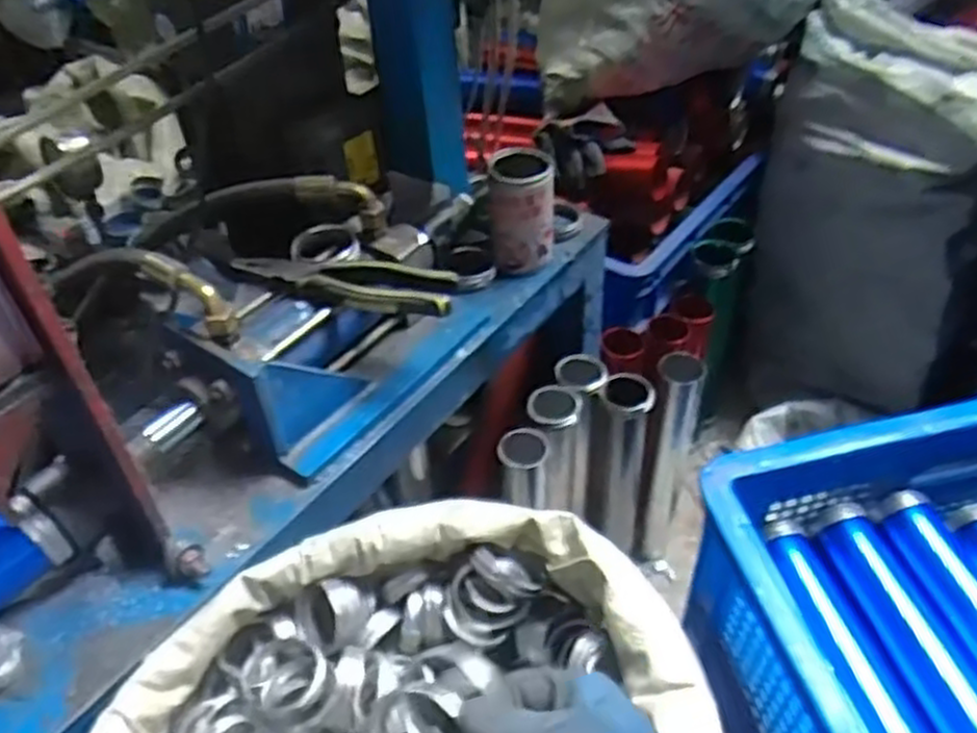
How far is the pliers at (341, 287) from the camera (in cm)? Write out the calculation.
Edge pixels: (228, 268), (450, 296)
True size across the line of sight ≈ 18.9 cm
Apparent size = √((450 − 228)² + (296 − 268)²) = 224 px
Focal length ≈ 810 px
Distance from the camera = focal length × true size / apparent size = 810 × 18.9 / 224 = 68.3 cm
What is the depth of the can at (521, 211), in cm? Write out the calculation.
Edge pixels: (521, 147), (521, 274)
True size across the line of sight ≈ 13.0 cm
Apparent size = 274 − 147 = 127 px
Distance from the camera = focal length × true size / apparent size = 810 × 13.0 / 127 = 82.9 cm
